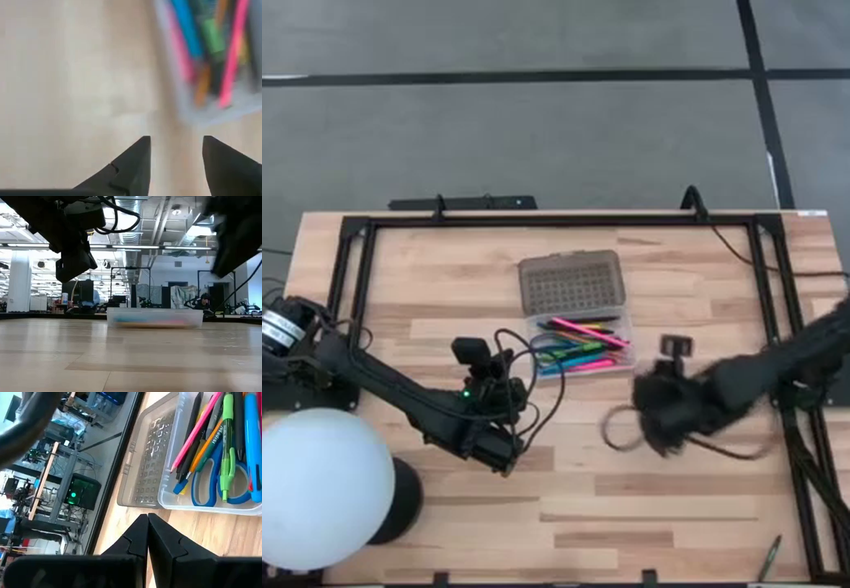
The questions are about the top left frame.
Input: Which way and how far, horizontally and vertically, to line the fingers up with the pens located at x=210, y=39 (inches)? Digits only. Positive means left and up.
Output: (-1.7, 1.7)
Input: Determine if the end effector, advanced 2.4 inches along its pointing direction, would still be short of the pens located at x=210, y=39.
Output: yep
